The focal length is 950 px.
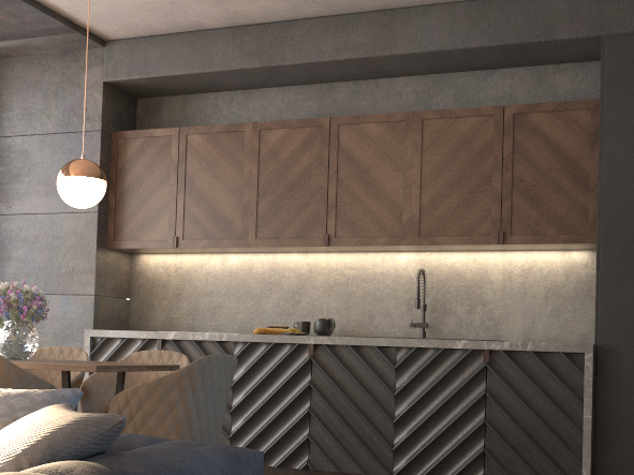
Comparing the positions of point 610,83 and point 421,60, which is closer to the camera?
point 610,83

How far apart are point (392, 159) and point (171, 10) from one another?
5.72 ft

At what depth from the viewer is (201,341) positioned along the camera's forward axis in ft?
20.7

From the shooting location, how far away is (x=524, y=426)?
18.2 feet

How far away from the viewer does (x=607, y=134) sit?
18.6 ft

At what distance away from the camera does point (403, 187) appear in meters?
6.19

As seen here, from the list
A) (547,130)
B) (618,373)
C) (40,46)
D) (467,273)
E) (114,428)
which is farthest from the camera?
(40,46)

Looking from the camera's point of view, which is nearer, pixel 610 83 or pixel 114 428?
pixel 114 428

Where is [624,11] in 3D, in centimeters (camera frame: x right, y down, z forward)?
(177, -130, 574)

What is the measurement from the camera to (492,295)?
6268 mm

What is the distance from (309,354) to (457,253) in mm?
1220

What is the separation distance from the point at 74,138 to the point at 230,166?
1227 millimetres

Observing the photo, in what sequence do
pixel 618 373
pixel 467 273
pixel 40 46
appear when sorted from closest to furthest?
pixel 618 373 → pixel 467 273 → pixel 40 46

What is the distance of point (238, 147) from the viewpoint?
261 inches

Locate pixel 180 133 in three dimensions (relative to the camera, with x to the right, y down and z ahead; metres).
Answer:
(-0.97, -0.74, 6.78)

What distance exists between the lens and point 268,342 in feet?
20.4

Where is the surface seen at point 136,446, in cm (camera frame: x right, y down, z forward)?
(-51, 59, 262)

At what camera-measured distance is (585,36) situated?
5797mm

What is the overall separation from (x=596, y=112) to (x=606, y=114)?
18cm

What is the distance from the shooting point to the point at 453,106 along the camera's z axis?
6.51 metres

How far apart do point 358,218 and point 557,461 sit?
1968 mm

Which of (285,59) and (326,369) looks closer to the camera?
(326,369)

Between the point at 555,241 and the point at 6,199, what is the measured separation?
3974 mm
